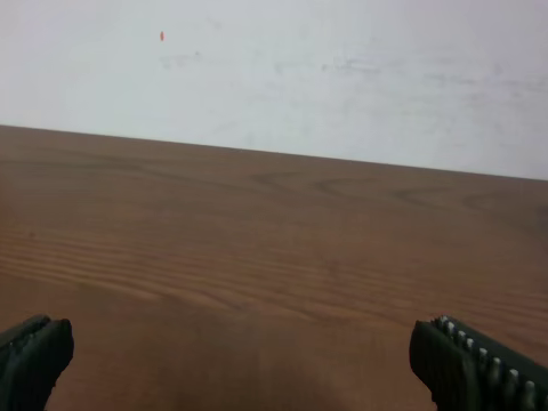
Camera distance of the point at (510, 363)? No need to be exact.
8 cm.
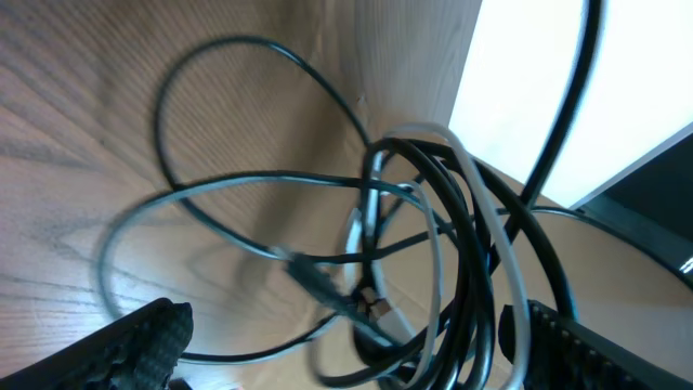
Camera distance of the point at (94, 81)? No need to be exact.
18 cm.
